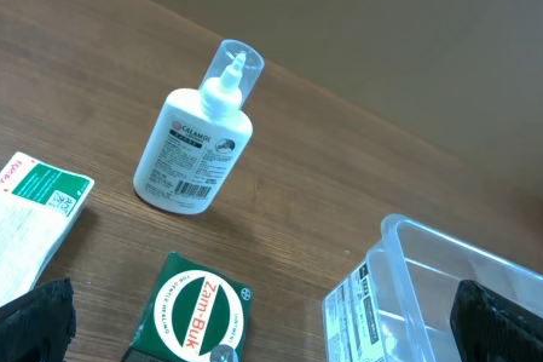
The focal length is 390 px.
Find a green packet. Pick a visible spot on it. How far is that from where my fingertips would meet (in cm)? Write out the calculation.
Where the fingertips would meet: at (263, 300), depth ≈ 9.5 cm
Green packet: at (190, 331), depth ≈ 22.2 cm
Forward = object depth − fingertip depth = 22.2 − 9.5 = 12.7 cm
Right of the fingertips ≈ -4.3 cm
Down from the fingertips ≈ 6.3 cm
Total distance = √(forward² + right² + down²) = √(12.7² + (-4.3)² + 6.3²) = 14.8 cm
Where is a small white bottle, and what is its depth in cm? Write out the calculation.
Pixel: (201, 133)
Edges: (163, 107), (244, 147)
Apparent size = √((244 − 163)² + (147 − 107)²) = 90 px
Physical size ≈ 6.0 cm
Depth = focal length × physical size ÷ apparent size = 390 × 6.0 ÷ 90 = 26.0 cm
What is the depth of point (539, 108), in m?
0.653
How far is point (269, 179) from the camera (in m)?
0.401
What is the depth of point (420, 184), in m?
0.566
